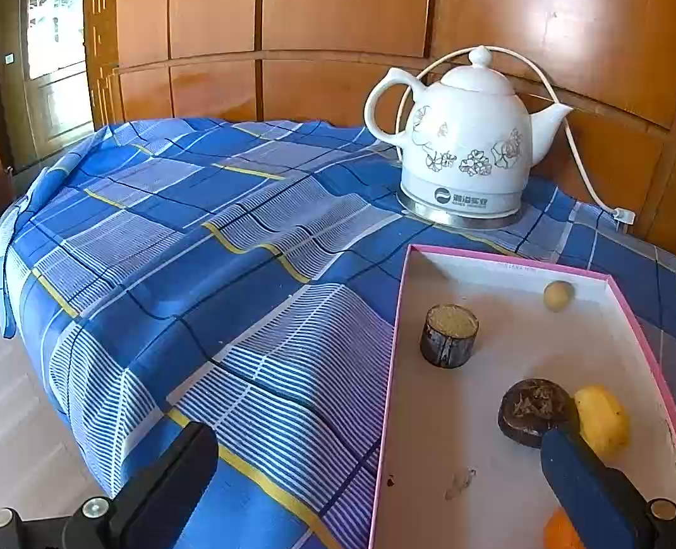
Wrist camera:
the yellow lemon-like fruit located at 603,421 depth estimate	6.5 in.
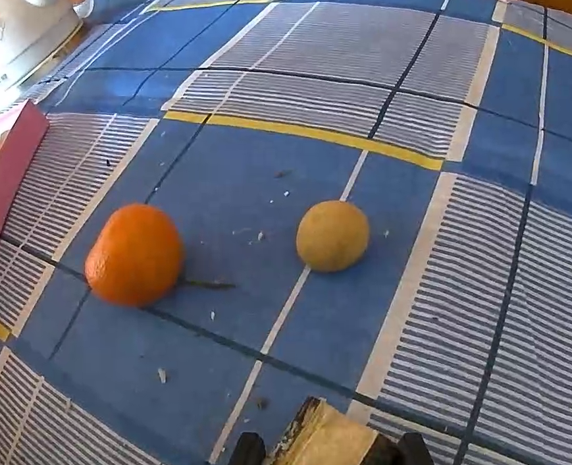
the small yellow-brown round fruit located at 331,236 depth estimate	5.6 in.
